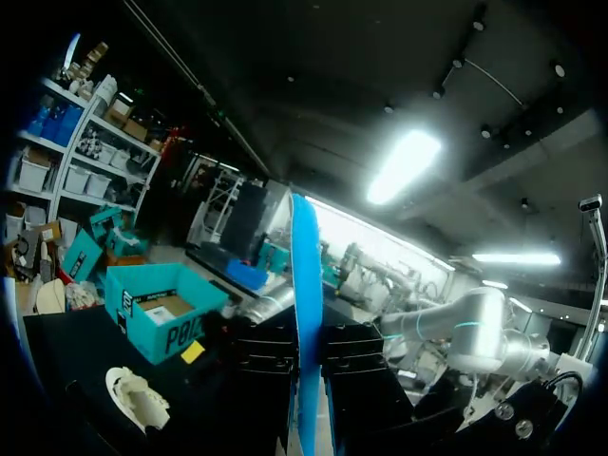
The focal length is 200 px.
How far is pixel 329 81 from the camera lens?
6.928 feet

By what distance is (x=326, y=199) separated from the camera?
594.8 cm

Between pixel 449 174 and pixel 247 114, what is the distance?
3.91 m

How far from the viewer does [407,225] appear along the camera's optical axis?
5457mm

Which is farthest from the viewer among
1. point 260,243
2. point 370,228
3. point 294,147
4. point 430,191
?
point 370,228

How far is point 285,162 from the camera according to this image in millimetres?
5997

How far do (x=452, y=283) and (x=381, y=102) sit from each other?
6182mm

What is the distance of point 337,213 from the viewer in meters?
6.06

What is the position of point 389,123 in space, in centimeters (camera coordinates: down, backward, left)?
(-154.9, -235.4, -110.9)

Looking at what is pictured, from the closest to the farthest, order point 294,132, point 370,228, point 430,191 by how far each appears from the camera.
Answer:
point 430,191 < point 294,132 < point 370,228

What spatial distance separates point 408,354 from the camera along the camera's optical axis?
1648 mm

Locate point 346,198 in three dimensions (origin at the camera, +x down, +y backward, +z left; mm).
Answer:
(-1088, -5890, -1089)

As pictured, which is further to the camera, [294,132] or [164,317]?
[294,132]

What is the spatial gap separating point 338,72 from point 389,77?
67.1 centimetres

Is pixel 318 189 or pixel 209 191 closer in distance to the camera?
pixel 209 191

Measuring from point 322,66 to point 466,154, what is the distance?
218.1 centimetres

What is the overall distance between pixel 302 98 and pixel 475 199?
3300mm

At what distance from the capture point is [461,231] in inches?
152.34

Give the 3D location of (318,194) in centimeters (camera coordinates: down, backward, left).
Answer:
(-121.5, -600.7, -26.7)

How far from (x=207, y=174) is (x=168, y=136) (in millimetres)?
2550

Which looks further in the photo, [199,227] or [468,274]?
[468,274]

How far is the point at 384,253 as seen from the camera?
18.549 ft

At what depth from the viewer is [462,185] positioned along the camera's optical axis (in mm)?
2247
